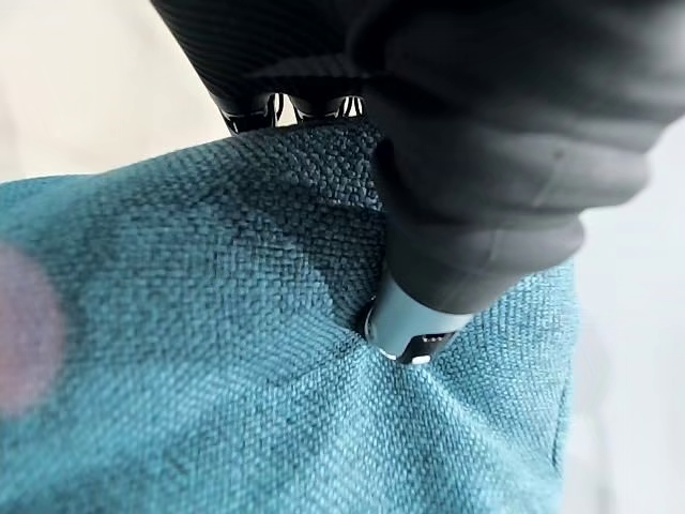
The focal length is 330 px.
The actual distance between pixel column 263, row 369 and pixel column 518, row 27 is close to 4 in.
